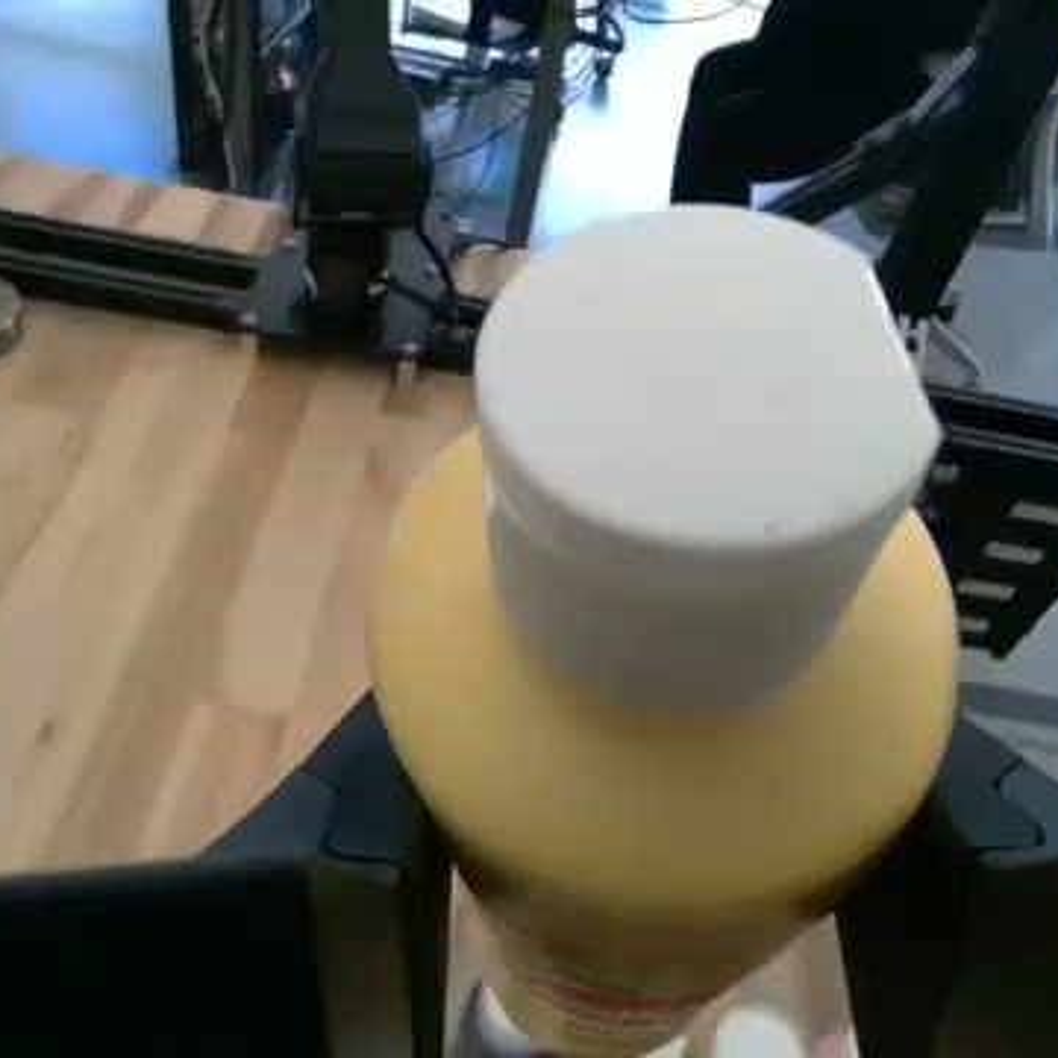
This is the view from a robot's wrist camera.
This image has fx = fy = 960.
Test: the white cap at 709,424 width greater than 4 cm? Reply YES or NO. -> NO
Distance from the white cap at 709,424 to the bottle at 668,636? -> That's roughly 1.3 cm.
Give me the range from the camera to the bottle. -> It's 5.7 cm away.
